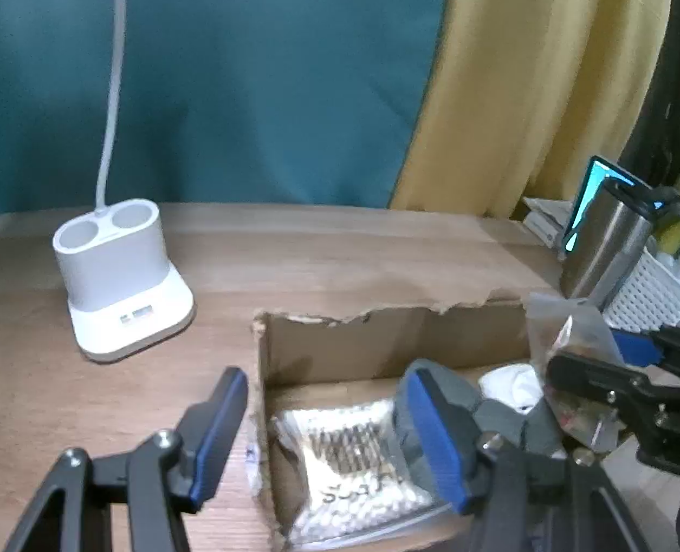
(1) What's the z-distance of the point at column 261, row 244 from the camera (m)? Roughly is fine.
Solution: 0.34 m
(2) So how far away from us is the cardboard box at column 381, row 338 in this picture (m)? Roughly is fine.
Solution: 0.20 m
(3) So which is further, the point at column 553, row 236 or the cotton swab bag at column 360, row 462?
Solution: the point at column 553, row 236
(4) Give me the range from the camera to the point at column 196, row 416. I need it in m. Roughly is fine.
Solution: 0.08 m
(5) Next, the distance between the point at column 344, row 162 and the cardboard box at column 381, row 338. I need it in m. Roughly is fine.
Solution: 0.26 m
(6) What's the range from the camera to the point at column 306, row 188 (m)? Roughly is fine.
Solution: 0.41 m
(7) How far do you reckon the cotton swab bag at column 360, row 462 is from the point at column 261, row 244 (m)? Roughly is fine.
Solution: 0.25 m
